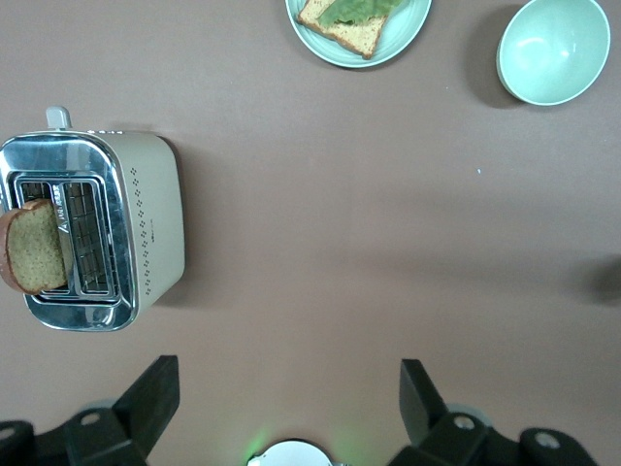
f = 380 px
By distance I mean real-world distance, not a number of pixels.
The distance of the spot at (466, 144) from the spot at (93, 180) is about 50.4 centimeters.
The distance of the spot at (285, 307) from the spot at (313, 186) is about 21.4 centimeters.
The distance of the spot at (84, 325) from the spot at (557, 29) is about 73.9 centimeters.
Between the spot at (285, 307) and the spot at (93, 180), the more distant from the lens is the spot at (285, 307).
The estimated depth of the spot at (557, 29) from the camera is 50.0 centimeters.
